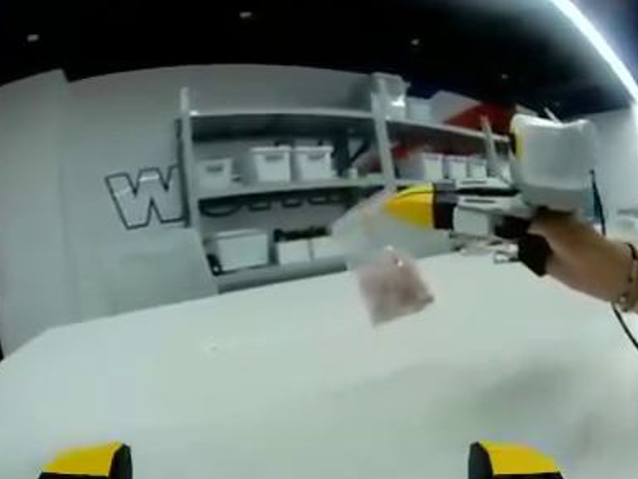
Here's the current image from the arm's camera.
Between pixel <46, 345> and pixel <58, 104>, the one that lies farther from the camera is pixel <58, 104>.
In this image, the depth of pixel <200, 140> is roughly 2.58 m.
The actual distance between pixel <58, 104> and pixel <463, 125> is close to 4.24 m.
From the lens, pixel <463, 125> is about 3.85 m away.
